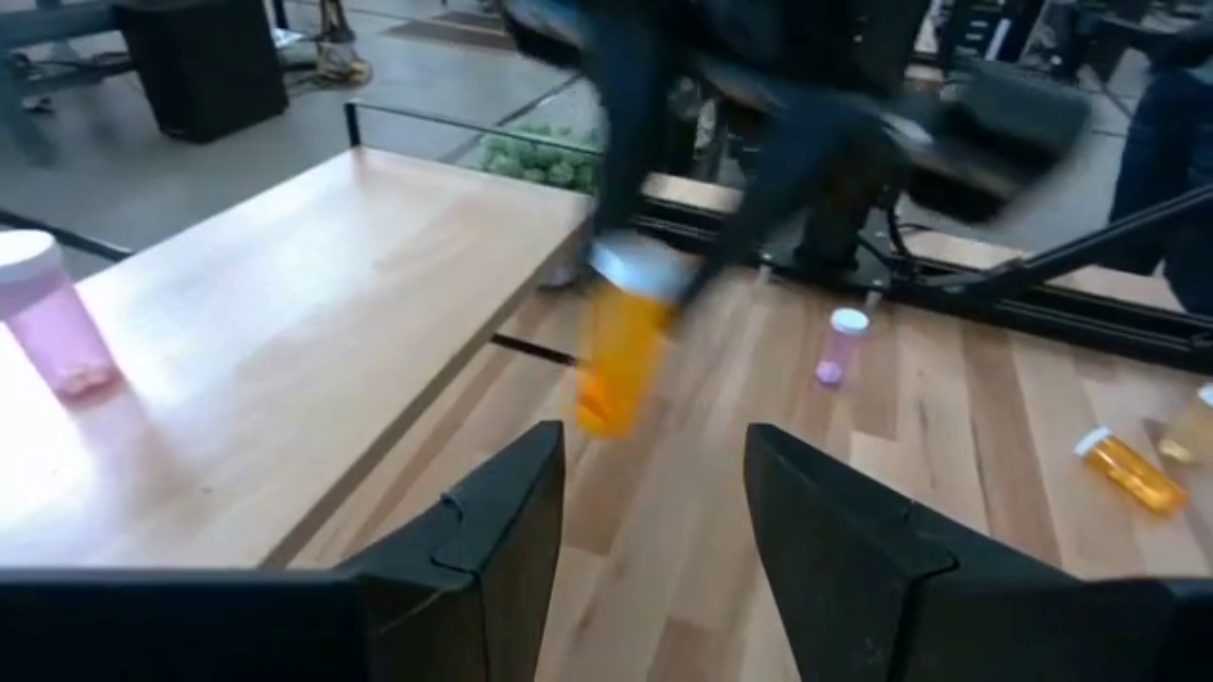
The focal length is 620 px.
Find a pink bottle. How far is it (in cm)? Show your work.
Position in the image: (848, 321)
Edges: (820, 382), (855, 308)
Span in pixels = √((855 - 820)² + (382 - 308)²) = 82 px
True span ≈ 6.6 cm
Distance from the camera = focal length × true span / span in pixels = 620 × 6.6 / 82 = 49.9 cm
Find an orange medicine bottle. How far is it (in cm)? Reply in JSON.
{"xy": [1105, 451], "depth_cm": 43.2}
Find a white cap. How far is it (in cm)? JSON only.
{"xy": [31, 256], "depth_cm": 20.7}
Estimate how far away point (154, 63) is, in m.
2.705
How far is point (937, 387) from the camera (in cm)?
50.4
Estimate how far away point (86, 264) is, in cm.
205.0
